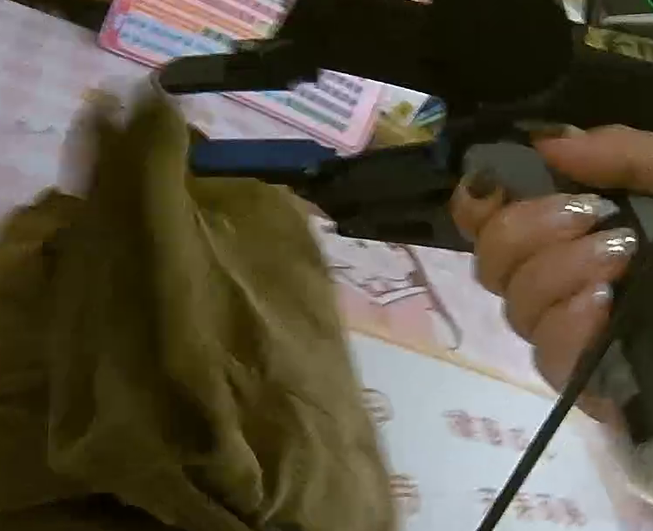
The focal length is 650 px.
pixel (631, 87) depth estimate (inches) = 7.4
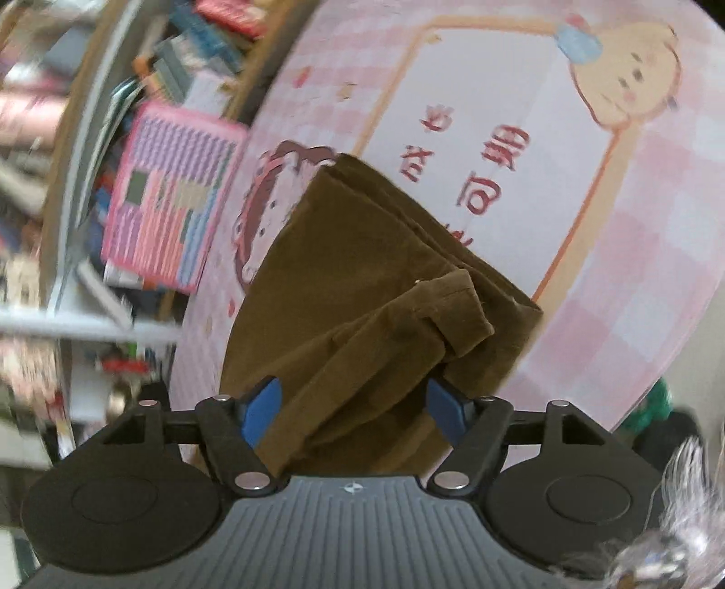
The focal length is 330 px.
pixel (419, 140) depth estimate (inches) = 9.1
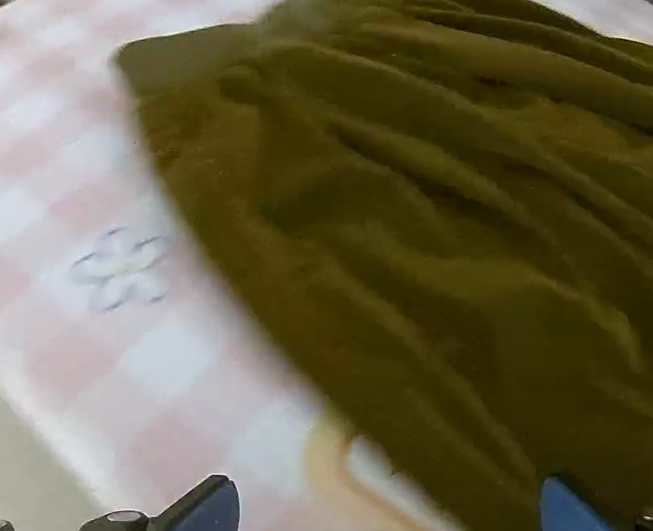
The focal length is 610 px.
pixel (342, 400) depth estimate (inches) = 8.2
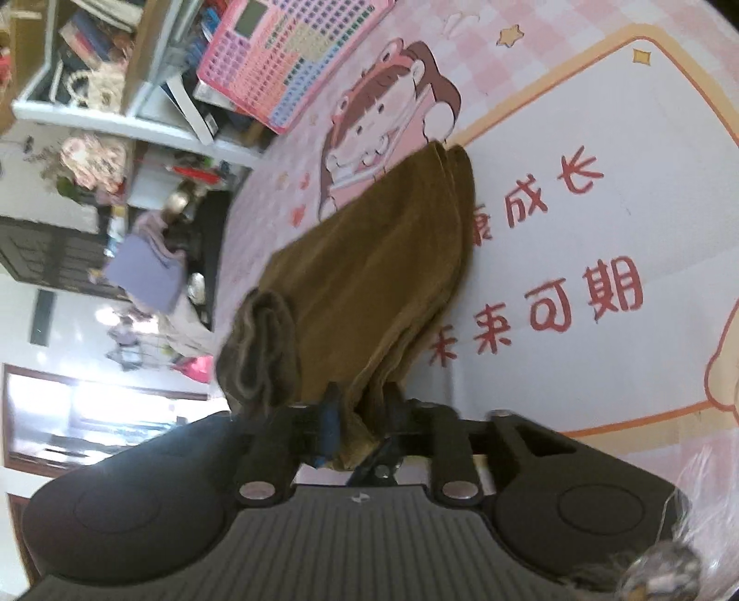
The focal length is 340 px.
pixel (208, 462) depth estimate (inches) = 2.6
